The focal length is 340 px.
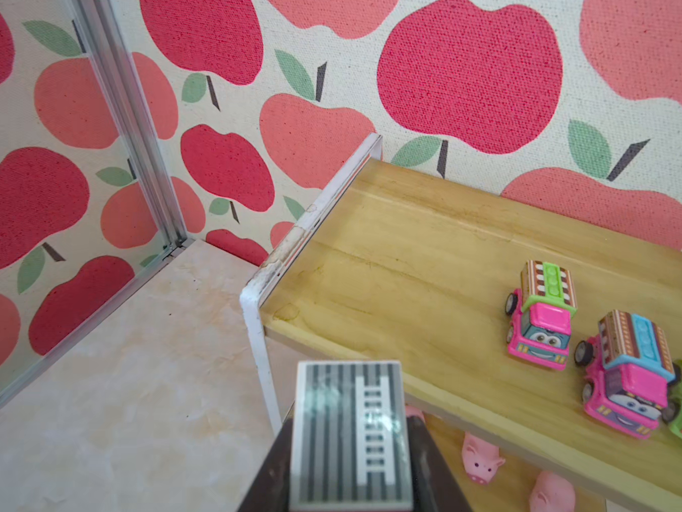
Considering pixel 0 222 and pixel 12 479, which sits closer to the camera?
pixel 12 479

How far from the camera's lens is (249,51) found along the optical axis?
425 millimetres

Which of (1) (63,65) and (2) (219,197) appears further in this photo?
(2) (219,197)

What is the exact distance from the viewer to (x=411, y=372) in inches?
7.31

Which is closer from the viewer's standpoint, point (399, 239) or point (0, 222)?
point (399, 239)

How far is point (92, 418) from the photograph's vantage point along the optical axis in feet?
1.59

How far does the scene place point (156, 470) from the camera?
17.63 inches

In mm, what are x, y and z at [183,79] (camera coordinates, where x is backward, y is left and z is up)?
(-495, 230, 244)

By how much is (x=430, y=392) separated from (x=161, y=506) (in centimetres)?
41.6

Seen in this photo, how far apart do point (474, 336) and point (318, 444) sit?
0.15 metres

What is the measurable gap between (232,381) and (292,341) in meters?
0.38

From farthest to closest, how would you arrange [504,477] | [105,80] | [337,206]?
[105,80]
[504,477]
[337,206]

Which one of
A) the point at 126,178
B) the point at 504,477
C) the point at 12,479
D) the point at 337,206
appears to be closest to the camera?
the point at 337,206

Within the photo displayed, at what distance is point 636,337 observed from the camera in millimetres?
167

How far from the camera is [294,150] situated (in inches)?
19.29

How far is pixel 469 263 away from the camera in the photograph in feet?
0.79

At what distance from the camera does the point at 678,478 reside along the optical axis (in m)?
0.16

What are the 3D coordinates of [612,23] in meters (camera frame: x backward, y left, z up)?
(-0.271, -0.230, 0.184)

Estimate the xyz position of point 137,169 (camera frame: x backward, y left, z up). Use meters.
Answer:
(-0.622, 0.369, 0.149)

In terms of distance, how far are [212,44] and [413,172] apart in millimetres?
327

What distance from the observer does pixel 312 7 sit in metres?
0.36

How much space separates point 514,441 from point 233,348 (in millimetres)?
477

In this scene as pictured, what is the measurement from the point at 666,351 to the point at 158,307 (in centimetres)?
65.3
